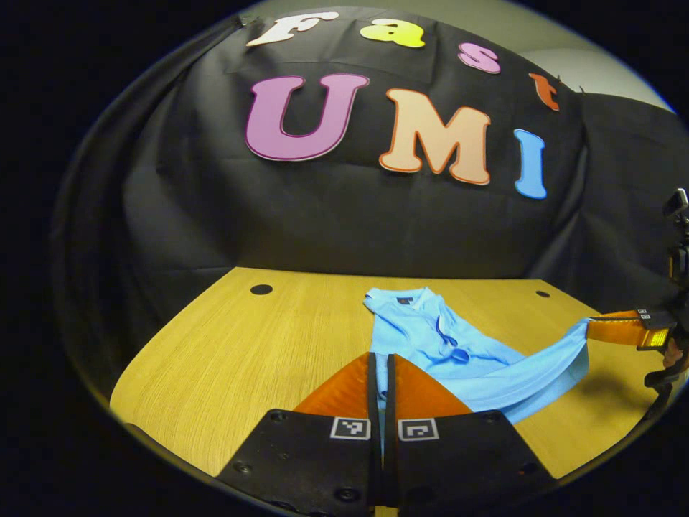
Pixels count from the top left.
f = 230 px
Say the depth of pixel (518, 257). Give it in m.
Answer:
The depth is 0.579 meters.
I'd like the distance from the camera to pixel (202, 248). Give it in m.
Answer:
The depth is 0.568 meters.
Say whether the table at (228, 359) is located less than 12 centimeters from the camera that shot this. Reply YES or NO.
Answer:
NO.
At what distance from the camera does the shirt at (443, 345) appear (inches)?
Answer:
Depth: 12.2 inches.
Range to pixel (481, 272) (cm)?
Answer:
It's 59.7 centimeters away.
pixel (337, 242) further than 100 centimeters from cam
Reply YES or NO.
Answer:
NO.
